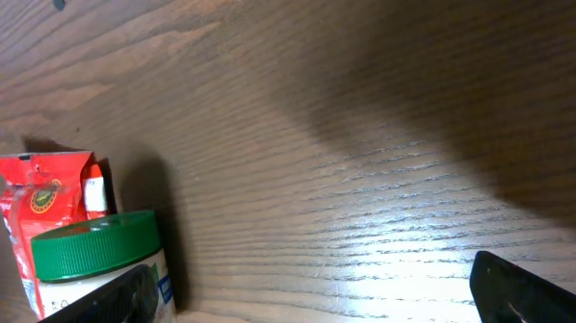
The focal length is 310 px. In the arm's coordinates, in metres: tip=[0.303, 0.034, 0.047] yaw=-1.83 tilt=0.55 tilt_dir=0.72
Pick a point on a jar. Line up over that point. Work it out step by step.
Jar: at (89, 251)
Spot straight below the gripper: (363, 230)
Error right in the picture ≈ -0.136 m
Error up in the picture ≈ -0.019 m
Picture right, in the arm's axes = (cos(yaw), sin(yaw)) = (cos(-1.83), sin(-1.83)) = (-0.256, -0.967)
Picture up, in the arm's axes = (-sin(yaw), cos(yaw)) = (0.967, -0.256)
Move = error right × picture right + error up × picture up = -0.136 × (-0.256, -0.967) + (-0.019) × (0.967, -0.256) = (0.016, 0.136) m
Goal = tip + move = (0.303, 0.034) + (0.016, 0.136) = (0.319, 0.170) m
Distance to move = √(0.016² + 0.136²) = 0.137 m
Lined up before moving (within 0.02 m)? 0.137 ≥ 0.02, so no
